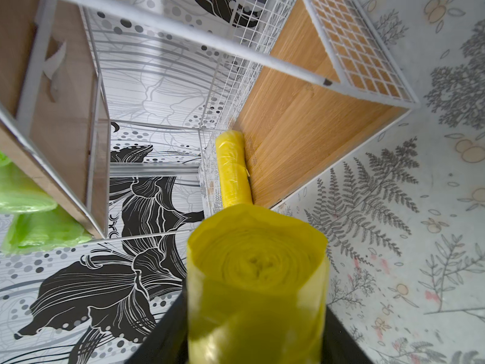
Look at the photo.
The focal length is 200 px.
Question: is it lined up with the yellow roll at (235, 188) within 43 millimetres or not
(Y/N)
Answer: N

Question: how far away is the yellow roll at (235, 188) from the camera in this shot
Measure in mm. Say it as you would aloud.
Answer: three hundred forty-nine millimetres

